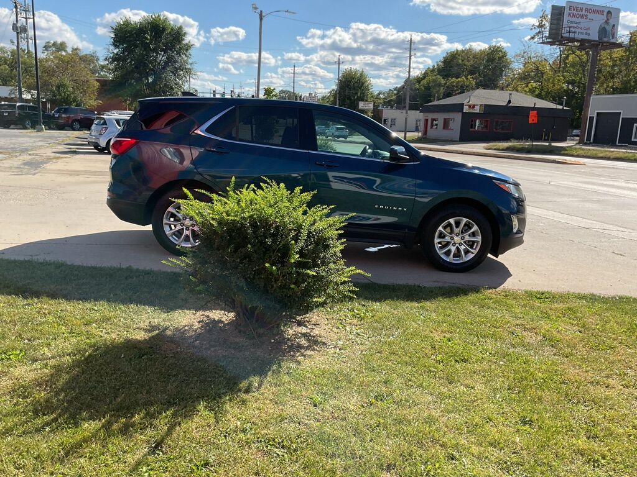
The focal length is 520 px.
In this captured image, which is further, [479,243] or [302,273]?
[479,243]

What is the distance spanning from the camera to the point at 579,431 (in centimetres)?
292

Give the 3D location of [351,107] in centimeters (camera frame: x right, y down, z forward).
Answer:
(498, -1967, 7738)

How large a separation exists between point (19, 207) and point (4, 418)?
23.3 ft

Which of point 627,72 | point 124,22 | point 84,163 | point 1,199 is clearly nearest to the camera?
point 1,199

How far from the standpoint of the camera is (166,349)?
363cm

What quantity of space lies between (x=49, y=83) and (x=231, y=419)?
6314 cm

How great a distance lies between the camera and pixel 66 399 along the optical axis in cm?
294

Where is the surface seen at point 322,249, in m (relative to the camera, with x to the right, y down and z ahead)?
(0.03, 0.08, 3.69)

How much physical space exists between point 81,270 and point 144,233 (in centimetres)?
215

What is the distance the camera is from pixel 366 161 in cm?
593

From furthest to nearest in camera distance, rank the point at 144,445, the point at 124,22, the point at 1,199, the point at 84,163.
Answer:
the point at 124,22 → the point at 84,163 → the point at 1,199 → the point at 144,445

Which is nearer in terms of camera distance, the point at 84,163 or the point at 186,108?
the point at 186,108

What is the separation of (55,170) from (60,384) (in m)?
13.6

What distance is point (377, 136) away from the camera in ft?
19.7

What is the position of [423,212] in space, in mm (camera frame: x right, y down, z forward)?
(1218, -307, 6016)

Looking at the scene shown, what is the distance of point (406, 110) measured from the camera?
2048 inches

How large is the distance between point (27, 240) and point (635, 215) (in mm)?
11346

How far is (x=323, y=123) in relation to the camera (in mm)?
6090

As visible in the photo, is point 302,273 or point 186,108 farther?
point 186,108

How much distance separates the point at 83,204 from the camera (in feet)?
30.8

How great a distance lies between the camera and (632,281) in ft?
20.2

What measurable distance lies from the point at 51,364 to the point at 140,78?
137ft
